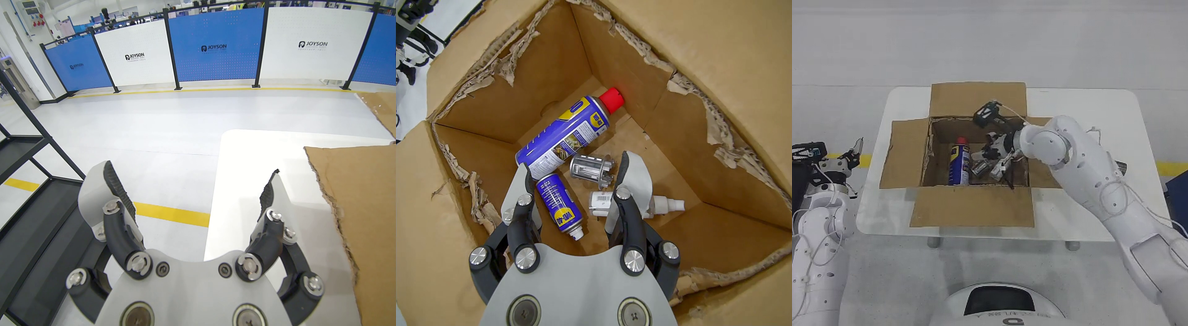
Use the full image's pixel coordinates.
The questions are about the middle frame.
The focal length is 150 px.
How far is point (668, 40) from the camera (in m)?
0.098
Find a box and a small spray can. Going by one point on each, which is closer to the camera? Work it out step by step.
Box: pixel (613, 62), depth: about 17.3 cm
Small spray can: pixel (560, 203), depth: about 24.4 cm
Depths: 17.3 < 24.4
Closer: box
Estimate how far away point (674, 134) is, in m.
0.162
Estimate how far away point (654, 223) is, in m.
0.241
